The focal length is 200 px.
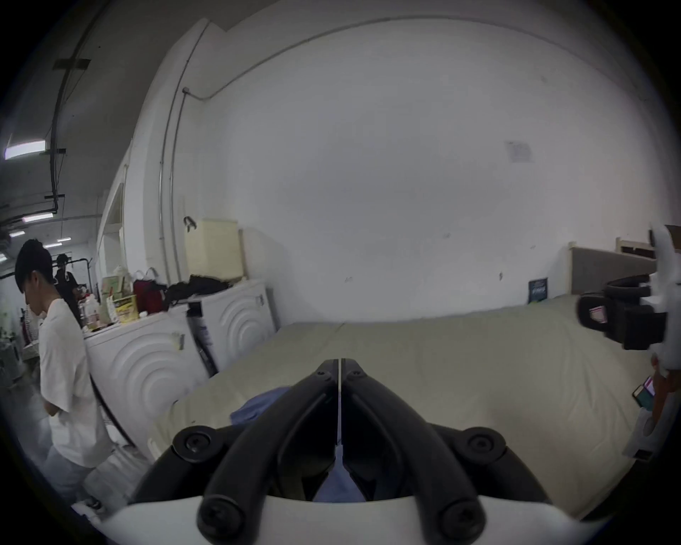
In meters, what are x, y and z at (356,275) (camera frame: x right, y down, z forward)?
(0.102, 0.014, 1.272)

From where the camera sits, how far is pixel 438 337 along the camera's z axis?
827 millimetres

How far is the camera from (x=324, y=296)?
4.477 ft

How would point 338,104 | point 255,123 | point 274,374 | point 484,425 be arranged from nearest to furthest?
point 484,425
point 274,374
point 338,104
point 255,123

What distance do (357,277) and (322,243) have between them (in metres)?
0.320

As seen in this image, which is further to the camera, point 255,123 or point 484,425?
point 255,123

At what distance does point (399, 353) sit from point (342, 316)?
61.3 centimetres

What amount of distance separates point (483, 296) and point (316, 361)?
1034mm

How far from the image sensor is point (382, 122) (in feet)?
3.483

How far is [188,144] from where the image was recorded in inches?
57.51

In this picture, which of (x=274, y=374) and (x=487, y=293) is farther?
(x=487, y=293)

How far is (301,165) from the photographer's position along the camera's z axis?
50.31 inches

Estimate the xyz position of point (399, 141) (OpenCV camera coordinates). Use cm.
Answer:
(37.0, -82.8, 105.4)

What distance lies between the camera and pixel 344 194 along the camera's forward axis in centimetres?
122.0

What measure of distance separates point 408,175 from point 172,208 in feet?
6.518

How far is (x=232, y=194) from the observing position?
1.514 meters

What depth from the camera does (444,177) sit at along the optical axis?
3.325 ft

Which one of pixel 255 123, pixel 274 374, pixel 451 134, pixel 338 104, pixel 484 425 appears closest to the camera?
pixel 484 425

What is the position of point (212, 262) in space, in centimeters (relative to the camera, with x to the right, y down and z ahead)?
(-85.9, -7.0, 117.7)

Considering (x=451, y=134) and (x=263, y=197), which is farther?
(x=263, y=197)

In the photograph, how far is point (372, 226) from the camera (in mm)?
1196

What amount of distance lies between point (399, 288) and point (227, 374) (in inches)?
40.90

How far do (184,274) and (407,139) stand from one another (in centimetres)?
205.4
